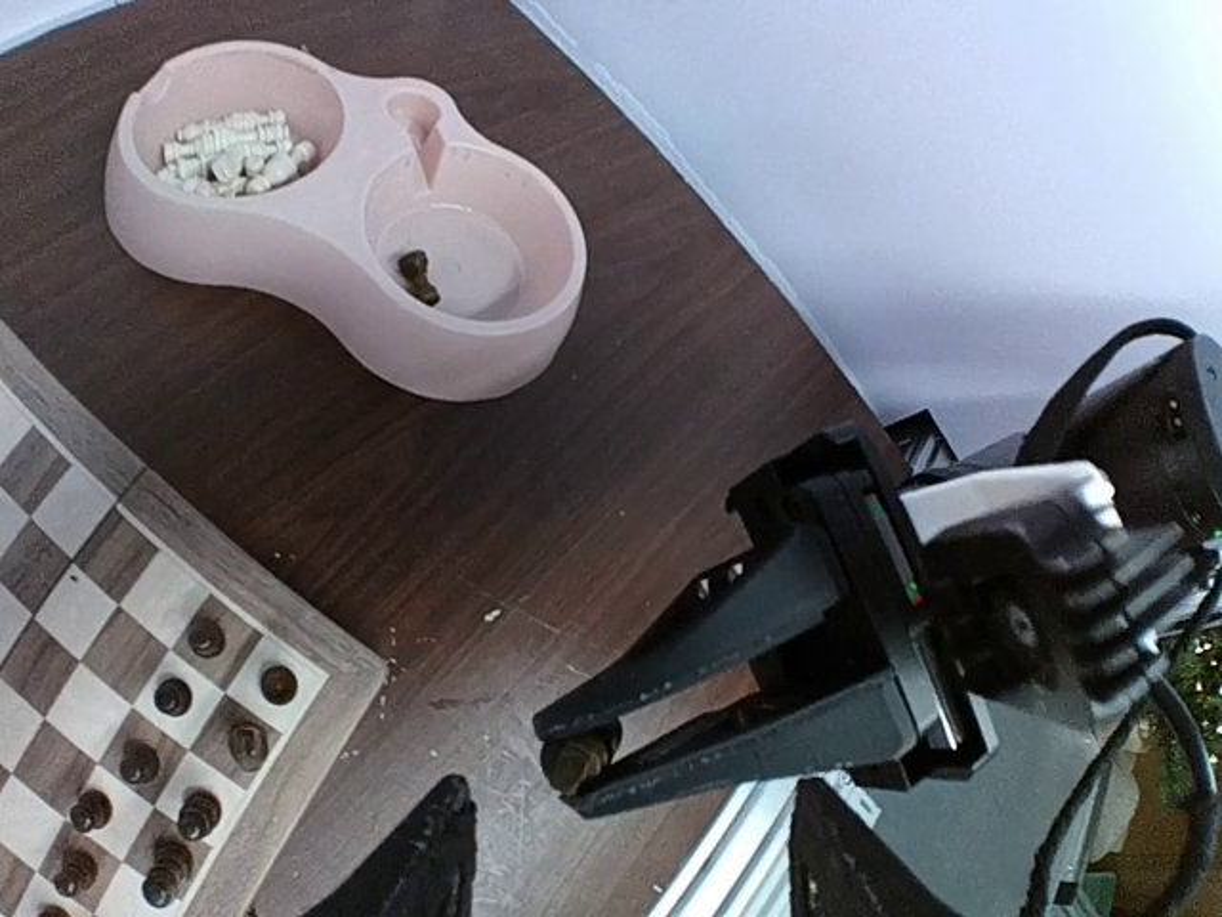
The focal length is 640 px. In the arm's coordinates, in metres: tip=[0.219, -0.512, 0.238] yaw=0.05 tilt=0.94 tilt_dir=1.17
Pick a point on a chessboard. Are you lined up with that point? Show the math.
Chessboard: at (184, 702)
Spot straight below the gripper: (388, 741)
Offset right in the picture: about -0.094 m
Offset up in the picture: about 0.006 m
Picture right, in the arm's axes = (cos(yaw), sin(yaw)) = (cos(0.05), sin(0.05)) = (0.999, 0.050)
Picture up, in the arm's axes = (-sin(yaw), cos(yaw)) = (-0.050, 0.999)
Move = offset right * picture right + offset up * picture up = -0.094 * (0.999, 0.050) + 0.006 * (-0.050, 0.999) = (-0.094, 0.001) m
Goal = tip + move = (0.219, -0.512) + (-0.094, 0.001) = (0.125, -0.511) m
Distance to move = sqrt((-0.094)^2 + 0.001^2) = 0.094 m
Lined up (within 0.02 m)? 0.094 >= 0.02, so no
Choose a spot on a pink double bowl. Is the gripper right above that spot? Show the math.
Pink double bowl: at (405, 180)
Spot straight below the gripper: (388, 741)
Offset right in the picture: about -0.045 m (measured in the arm's xy plane; from this camera angle, the point appears right of the landing spot)
Offset up in the picture: about 0.296 m
Picture right, in the arm's axes = (cos(yaw), sin(yaw)) = (cos(0.05), sin(0.05)) = (0.999, 0.050)
Picture up, in the arm's axes = (-sin(yaw), cos(yaw)) = (-0.050, 0.999)
Move = offset right * picture right + offset up * picture up = -0.045 * (0.999, 0.050) + 0.296 * (-0.050, 0.999) = (-0.060, 0.293) m
Goal = tip + move = (0.219, -0.512) + (-0.060, 0.293) = (0.159, -0.219) m
Distance to move = sqrt((-0.060)^2 + 0.293^2) = 0.299 m
Lined up (within 0.02 m)? 0.299 >= 0.02, so no
